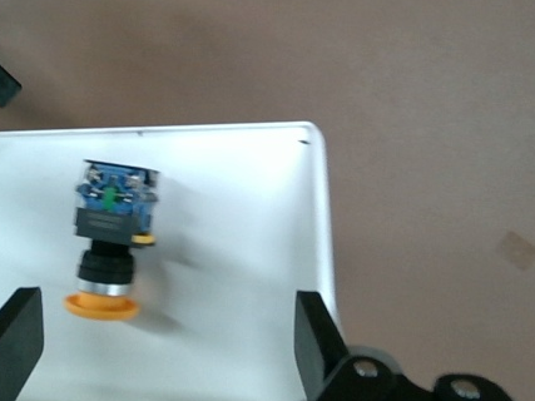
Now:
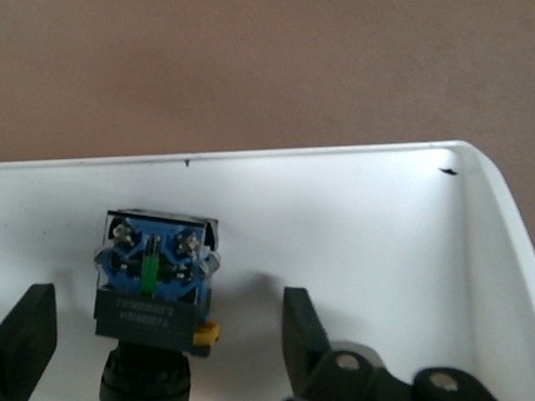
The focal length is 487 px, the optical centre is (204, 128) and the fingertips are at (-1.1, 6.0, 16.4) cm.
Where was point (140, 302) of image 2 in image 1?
[102, 215]
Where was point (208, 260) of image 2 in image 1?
[148, 194]
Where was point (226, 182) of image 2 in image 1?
[162, 147]
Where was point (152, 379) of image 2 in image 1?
[109, 261]
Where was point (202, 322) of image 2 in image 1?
[140, 233]
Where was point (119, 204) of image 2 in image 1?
[93, 158]
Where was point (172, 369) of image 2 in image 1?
[123, 257]
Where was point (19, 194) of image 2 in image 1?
[29, 152]
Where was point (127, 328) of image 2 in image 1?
[94, 231]
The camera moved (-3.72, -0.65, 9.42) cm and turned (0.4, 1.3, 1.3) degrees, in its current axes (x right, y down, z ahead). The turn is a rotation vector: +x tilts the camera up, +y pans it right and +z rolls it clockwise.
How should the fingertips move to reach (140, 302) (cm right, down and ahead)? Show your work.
Match in image 1: (102, 215)
Lens distortion: small
Without the rotation = (102, 215) rotated by (-0.4, -1.3, -1.3) degrees = (92, 221)
Disparity in y = 221 - 302 = -81 px
Pixels from centre = 221 - 128 = 93 px
Depth = (focal length · move down - pixels from centre · move ahead) / disparity = (487 · (-0.65) - 93 · 9.42) / (-81) = (-316.55 - 876.06) / (-81) = -1192.61 / (-81) = 14.7 cm
Right of the camera = (x - centre x) · depth / focal length = (140 - 204) · 14.7 / 487 = -1.9 cm
Down from the camera = (y - centre y) · depth / focal length = (302 - 128) · 14.7 / 487 = 5.3 cm
From the fingertips = (right, down, depth) - fingertips = (-1.9, 5.3, 14.7) - (-1.1, 6.0, 16.4) = (-0.8, -0.7, -1.7) cm
Between the fingers? yes
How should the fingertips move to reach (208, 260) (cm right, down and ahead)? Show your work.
Match in image 1: (148, 194)
Lens distortion: small
Without the rotation = (148, 194) rotated by (-0.4, -1.3, -1.3) degrees = (138, 199)
Disparity in x = 138 - 208 = -70 px
Pixels from centre = 138 - 204 = -66 px
Depth = (focal length · move right - pixels from centre · move ahead) / disparity = (487 · (-3.72) - (-66) · 9.42) / (-70) = (-1811.64 - (-621.72)) / (-70) = -1189.92 / (-70) = 17.0 cm
Right of the camera = (x - centre x) · depth / focal length = (208 - 204) · 17.0 / 487 = 0.1 cm
Down from the camera = (y - centre y) · depth / focal length = (260 - 128) · 17.0 / 487 = 4.6 cm
From the fingertips = (right, down, depth) - fingertips = (0.1, 4.6, 17.0) - (-1.1, 6.0, 16.4) = (1.2, -1.4, 0.6) cm
Between the fingers? maybe
